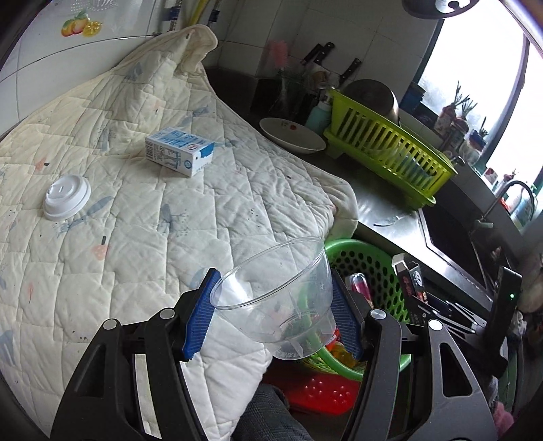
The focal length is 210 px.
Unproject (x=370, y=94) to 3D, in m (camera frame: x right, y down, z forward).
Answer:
(0.261, -0.335, 0.447)

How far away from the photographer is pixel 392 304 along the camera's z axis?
0.38 m

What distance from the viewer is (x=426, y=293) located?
228mm

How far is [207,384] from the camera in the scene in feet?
0.45

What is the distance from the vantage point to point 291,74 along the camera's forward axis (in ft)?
1.89

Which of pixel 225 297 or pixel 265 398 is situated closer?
pixel 225 297

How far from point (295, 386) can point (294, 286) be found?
1.485 ft

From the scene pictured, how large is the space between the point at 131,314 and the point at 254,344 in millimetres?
126

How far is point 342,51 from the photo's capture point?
0.58m

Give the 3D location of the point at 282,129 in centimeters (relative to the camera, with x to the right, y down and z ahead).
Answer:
(2.8, -26.0, 56.4)

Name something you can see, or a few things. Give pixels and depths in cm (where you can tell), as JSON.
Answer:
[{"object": "white lid", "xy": [66, 197]}, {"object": "clear plastic cup", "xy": [277, 300]}, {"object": "quilt", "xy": [135, 221], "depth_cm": 22.6}, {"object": "blue-and-white carton", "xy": [179, 155], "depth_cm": 28.7}]

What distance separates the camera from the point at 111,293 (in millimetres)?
157

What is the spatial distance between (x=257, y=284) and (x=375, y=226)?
350 millimetres

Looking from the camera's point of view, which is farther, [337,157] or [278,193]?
[337,157]

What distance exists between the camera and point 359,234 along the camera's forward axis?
40.2 centimetres

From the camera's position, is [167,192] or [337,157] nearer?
[167,192]

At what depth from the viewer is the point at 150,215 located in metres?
0.24

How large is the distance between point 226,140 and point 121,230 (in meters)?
0.29
